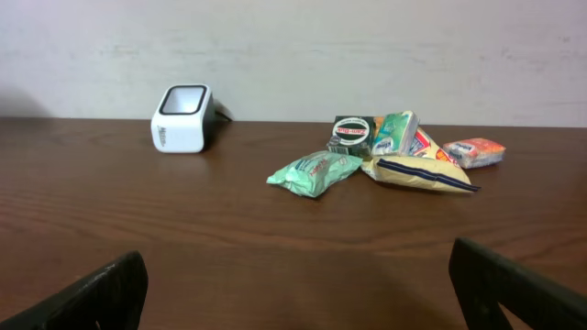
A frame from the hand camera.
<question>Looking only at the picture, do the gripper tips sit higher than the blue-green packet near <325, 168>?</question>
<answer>no</answer>
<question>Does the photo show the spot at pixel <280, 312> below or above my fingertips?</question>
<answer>below</answer>
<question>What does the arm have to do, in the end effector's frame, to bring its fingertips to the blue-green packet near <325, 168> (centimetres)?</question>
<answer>right: 4.5, then down: 10.5, then forward: 30.1</answer>
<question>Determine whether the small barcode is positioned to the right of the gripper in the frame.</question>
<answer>yes</answer>
